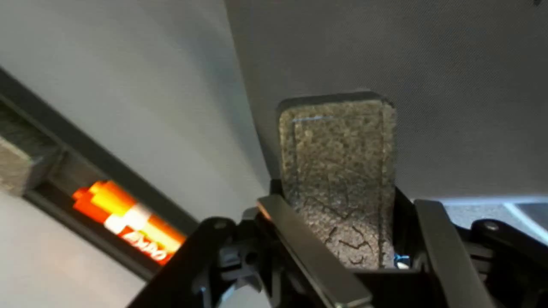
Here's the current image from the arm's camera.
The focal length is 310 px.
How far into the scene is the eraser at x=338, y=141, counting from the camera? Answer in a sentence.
In this image, the depth of the eraser at x=338, y=141 is roughly 5.5 in.
